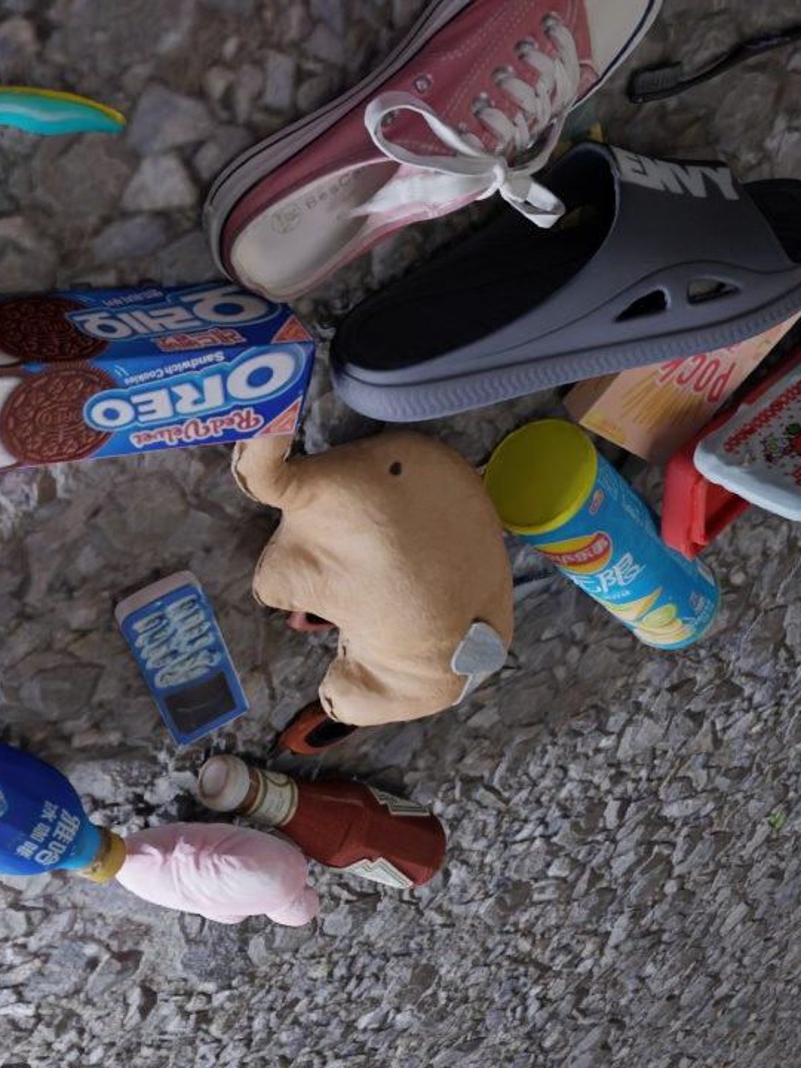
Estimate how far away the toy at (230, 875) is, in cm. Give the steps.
Edges: (121, 865), (319, 900)
Real size across the view ≈ 12.8 cm
Size in the image = √((319 - 121)² + (900 - 865)²) = 201 px
Focal length ≈ 1360 px
Distance from the camera = focal length × real size / size in the image = 1360 × 12.8 / 201 = 86.6 cm
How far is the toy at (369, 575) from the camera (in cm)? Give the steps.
Edges: (378, 433), (378, 724)
Real size across the view ≈ 15.8 cm
Size in the image = 724 - 433 = 291 px
Distance from the camera = focal length × real size / size in the image = 1360 × 15.8 / 291 = 73.8 cm
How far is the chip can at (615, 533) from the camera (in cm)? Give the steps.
Edges: (505, 437), (693, 643)
Real size across the view ≈ 17.4 cm
Size in the image = √((693 - 505)² + (643 - 437)²) = 279 px
Distance from the camera = focal length × real size / size in the image = 1360 × 17.4 / 279 = 84.8 cm
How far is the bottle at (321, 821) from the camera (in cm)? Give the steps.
Edges: (198, 775), (446, 857)
Real size across the view ≈ 17.2 cm
Size in the image = √((446 - 198)² + (857 - 775)²) = 261 px
Distance from the camera = focal length × real size / size in the image = 1360 × 17.2 / 261 = 89.6 cm
